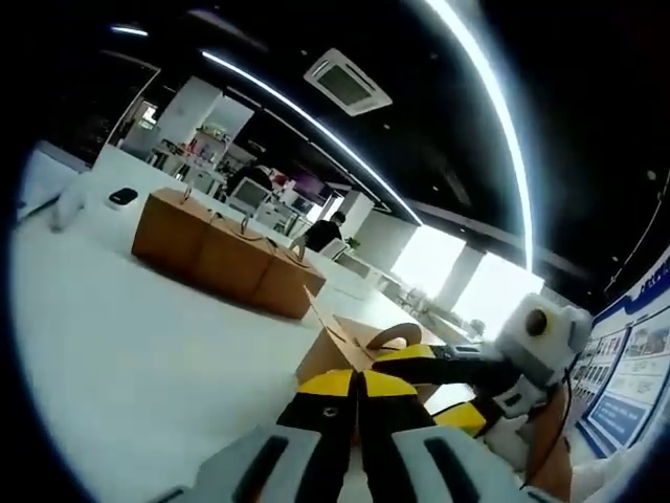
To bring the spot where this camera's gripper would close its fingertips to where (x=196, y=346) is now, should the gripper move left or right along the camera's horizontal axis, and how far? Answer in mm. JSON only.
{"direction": "left", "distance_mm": 138}

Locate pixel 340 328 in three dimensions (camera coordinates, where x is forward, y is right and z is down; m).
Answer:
(0.173, -0.008, 0.047)

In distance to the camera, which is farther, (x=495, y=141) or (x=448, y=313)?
(x=448, y=313)

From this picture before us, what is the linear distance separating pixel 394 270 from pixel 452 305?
64.36 inches

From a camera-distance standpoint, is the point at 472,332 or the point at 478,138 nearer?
the point at 478,138

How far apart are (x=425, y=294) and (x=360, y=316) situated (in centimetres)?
445.6

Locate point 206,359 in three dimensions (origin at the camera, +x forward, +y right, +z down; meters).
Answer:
(0.151, -0.126, 0.079)

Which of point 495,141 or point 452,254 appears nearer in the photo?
point 495,141

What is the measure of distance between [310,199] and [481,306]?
395.7 cm

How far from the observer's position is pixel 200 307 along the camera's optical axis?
0.207 meters

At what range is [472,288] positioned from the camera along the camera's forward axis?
169.52 inches

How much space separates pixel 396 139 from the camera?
9.833 ft

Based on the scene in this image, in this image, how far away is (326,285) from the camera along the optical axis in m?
0.688

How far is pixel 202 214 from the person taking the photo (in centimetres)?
23.1

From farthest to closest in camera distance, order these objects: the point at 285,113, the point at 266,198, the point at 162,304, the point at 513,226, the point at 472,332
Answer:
the point at 285,113 → the point at 513,226 → the point at 472,332 → the point at 266,198 → the point at 162,304

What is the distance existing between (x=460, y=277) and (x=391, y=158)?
9.615 feet

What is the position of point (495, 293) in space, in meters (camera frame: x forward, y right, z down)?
(3.964, 3.067, 0.519)

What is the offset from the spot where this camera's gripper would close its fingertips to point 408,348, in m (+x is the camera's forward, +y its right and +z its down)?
(0.036, 0.047, 0.011)

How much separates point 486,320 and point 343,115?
469.1 cm

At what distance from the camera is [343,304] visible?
60.7 centimetres

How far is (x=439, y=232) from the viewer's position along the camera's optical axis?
16.643 feet

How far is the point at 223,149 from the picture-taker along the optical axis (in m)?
2.844

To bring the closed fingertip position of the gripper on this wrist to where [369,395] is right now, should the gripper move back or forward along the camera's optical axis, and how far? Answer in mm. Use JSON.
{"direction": "back", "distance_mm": 38}

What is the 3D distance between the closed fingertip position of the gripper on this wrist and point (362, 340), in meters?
0.055

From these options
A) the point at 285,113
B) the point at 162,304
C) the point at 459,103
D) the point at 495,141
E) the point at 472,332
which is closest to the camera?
the point at 162,304

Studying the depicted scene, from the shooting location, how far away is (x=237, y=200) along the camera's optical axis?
2364 mm

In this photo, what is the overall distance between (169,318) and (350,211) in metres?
5.431
